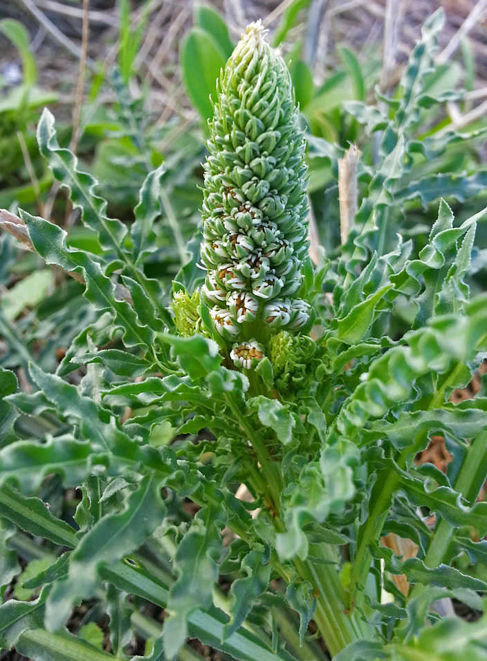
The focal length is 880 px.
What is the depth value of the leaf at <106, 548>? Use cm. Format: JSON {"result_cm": 22.6}
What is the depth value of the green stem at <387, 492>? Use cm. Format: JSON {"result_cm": 28.1}
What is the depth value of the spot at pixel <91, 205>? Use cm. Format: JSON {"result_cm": 32.4}
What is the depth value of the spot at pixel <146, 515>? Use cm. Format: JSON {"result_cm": 23.6}
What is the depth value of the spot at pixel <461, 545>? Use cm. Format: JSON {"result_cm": 28.1}
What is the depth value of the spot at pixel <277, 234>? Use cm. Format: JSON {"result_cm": 26.3}
